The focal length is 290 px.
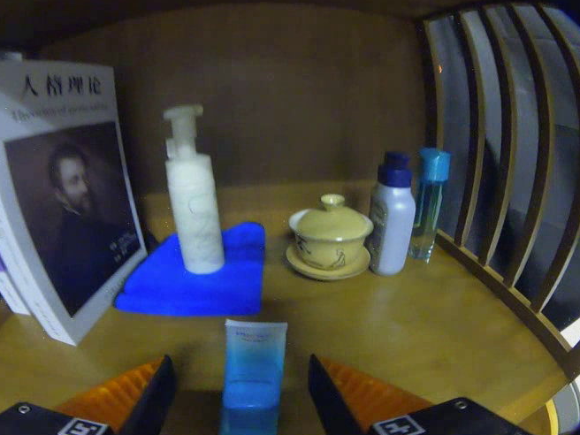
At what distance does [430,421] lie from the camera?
6.2 centimetres

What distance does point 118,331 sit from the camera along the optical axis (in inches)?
7.74

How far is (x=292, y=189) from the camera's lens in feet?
1.208

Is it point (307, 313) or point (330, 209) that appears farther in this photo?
point (330, 209)

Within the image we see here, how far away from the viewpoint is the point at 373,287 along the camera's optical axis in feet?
0.903

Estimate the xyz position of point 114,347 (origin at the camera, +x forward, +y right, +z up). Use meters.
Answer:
(0.179, -0.138, -0.119)

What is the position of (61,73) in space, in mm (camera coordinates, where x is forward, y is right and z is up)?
(150, -174, 143)

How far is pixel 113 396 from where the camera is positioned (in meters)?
0.080

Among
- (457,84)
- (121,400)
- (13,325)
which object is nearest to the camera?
(121,400)

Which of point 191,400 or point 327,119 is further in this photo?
point 327,119

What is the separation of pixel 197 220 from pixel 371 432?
9.05 inches

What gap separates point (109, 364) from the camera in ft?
0.523

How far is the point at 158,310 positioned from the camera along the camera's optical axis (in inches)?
8.80

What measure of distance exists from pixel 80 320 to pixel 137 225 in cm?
14.5

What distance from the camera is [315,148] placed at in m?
0.351

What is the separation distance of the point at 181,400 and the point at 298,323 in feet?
0.389

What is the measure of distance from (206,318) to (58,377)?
143mm
